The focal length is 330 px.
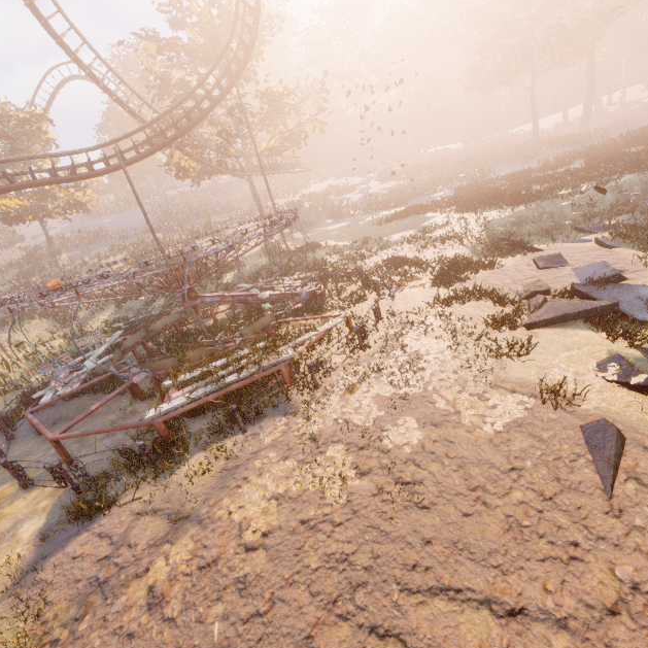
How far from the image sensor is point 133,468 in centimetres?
744

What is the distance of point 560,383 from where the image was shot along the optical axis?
6192mm

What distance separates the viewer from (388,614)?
3.80 m

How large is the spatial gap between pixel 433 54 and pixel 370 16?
11.8m

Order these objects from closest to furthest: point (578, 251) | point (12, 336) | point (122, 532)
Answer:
point (122, 532), point (578, 251), point (12, 336)

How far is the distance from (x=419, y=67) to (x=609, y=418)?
273 feet

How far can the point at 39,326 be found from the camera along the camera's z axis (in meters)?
26.0

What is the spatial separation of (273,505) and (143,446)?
334 centimetres

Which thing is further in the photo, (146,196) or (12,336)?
(146,196)

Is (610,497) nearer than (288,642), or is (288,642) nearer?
(288,642)

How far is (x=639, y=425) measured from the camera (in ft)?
17.3

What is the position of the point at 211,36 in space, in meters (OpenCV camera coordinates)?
(-8.47, -21.72, 25.08)

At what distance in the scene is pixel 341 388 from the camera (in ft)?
26.0

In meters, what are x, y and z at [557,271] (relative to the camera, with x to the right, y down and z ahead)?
(8.18, -1.83, 11.48)

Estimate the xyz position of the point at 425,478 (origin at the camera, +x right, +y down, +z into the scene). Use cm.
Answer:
(160, 242, 515)

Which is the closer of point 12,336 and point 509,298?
point 509,298

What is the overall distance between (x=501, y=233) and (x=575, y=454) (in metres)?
13.9

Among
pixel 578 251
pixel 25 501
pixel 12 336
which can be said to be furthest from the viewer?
pixel 12 336

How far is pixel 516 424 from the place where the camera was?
19.6 feet

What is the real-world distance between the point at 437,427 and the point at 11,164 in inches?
1700

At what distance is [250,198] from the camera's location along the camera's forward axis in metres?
55.2

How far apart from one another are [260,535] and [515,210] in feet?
62.3

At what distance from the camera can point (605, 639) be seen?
3254mm
